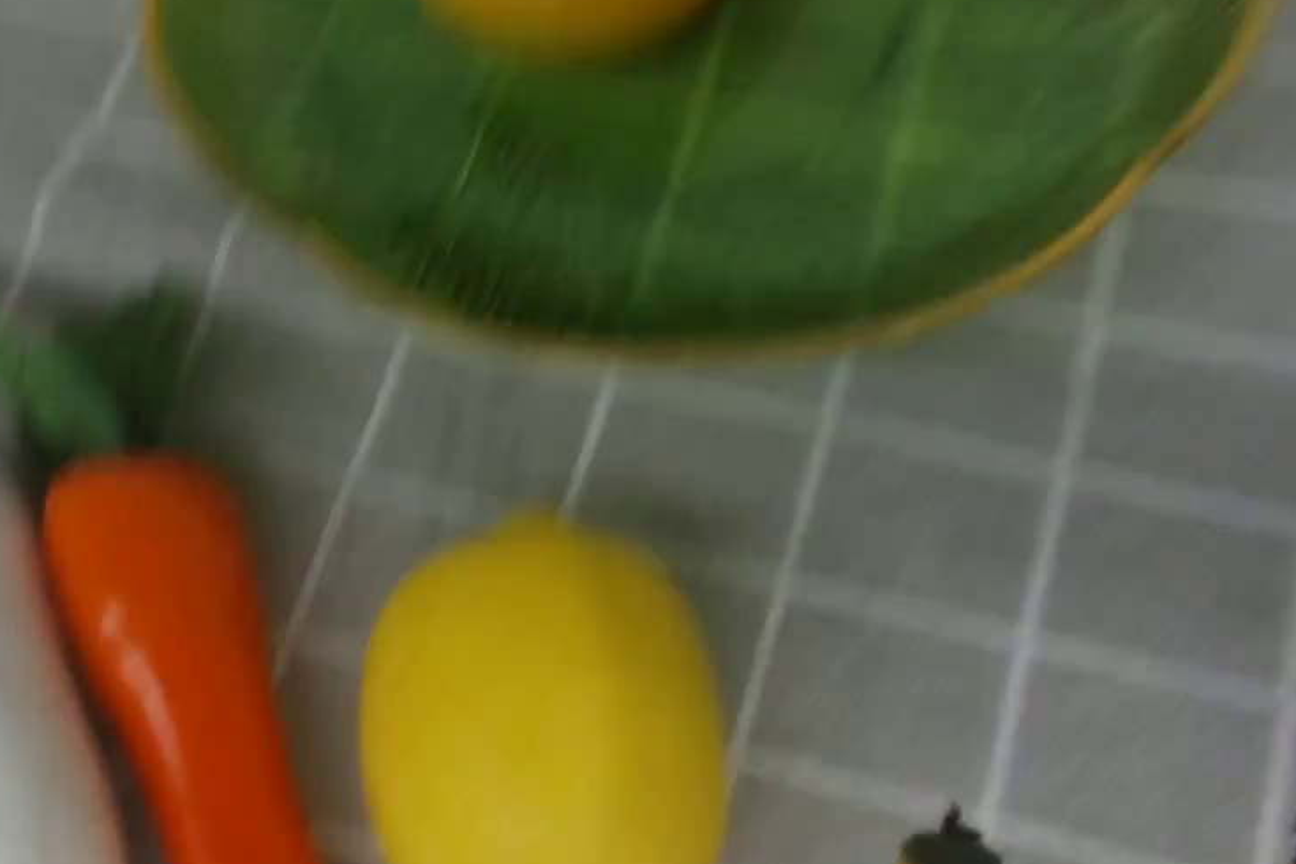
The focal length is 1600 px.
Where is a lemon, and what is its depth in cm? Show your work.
Location: (542, 734)
Edge pixels: (364, 763), (721, 744)
Size in the image = √((721 − 364)² + (763 − 744)²) = 358 px
Physical size ≈ 6.3 cm
Depth = focal length × physical size ÷ size in the image = 1600 × 6.3 ÷ 358 = 28.2 cm
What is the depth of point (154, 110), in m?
0.406
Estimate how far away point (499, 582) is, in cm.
28.2
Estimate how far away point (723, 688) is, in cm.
32.7
